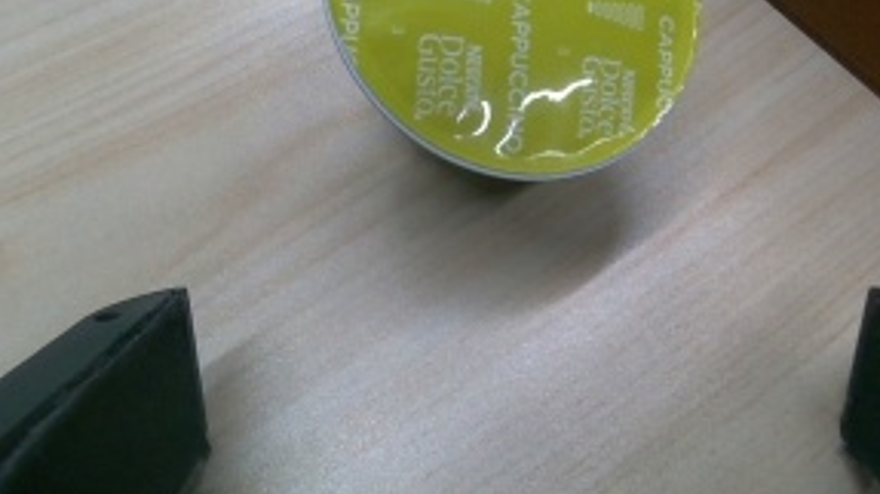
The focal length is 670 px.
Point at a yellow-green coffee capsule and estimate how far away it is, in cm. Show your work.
Pixel: (513, 4)
Endpoints: (338, 41), (694, 41)
Size in pixels = 694 - 338 = 356 px
Actual size ~ 4.9 cm
Distance from the camera = focal length * actual size / size in pixels = 670 * 4.9 / 356 = 9.2 cm
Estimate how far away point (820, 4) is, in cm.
12.7
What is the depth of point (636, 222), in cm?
11.7
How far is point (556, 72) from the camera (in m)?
0.09
